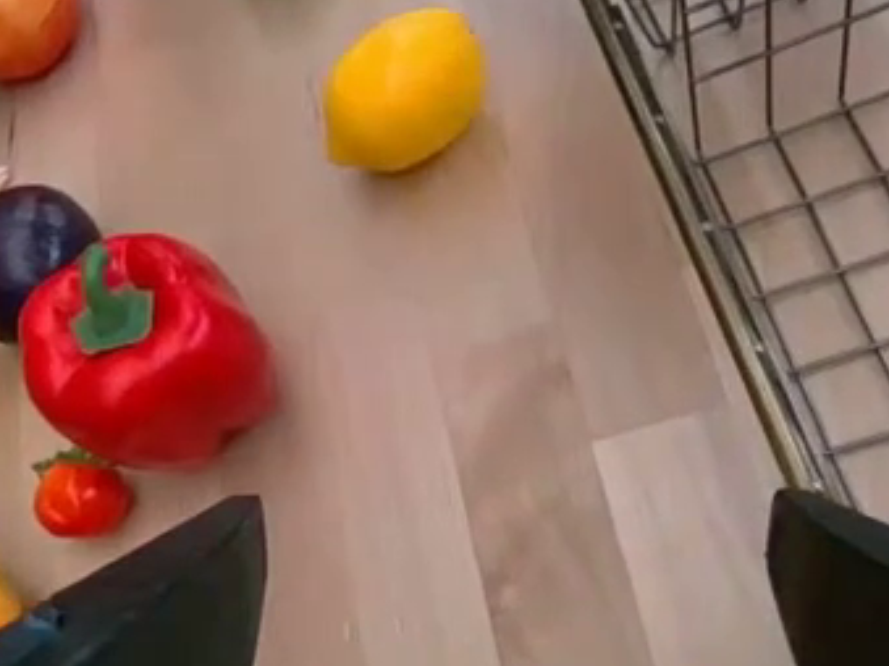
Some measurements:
Does a 3.8 centimetres opening suffice to grasp the red pepper located at (145, 350) across its width?
no
Where along the depth axis is the lemon located at (407, 82), counting from the camera?
31.3 centimetres
How much jaw opening does the lemon located at (407, 82) require?
5.9 centimetres
Quick one: depth of the red tomato located at (87, 496)?
32.1 centimetres
Depth of the red pepper located at (145, 350) from the viewer?
27.4 centimetres
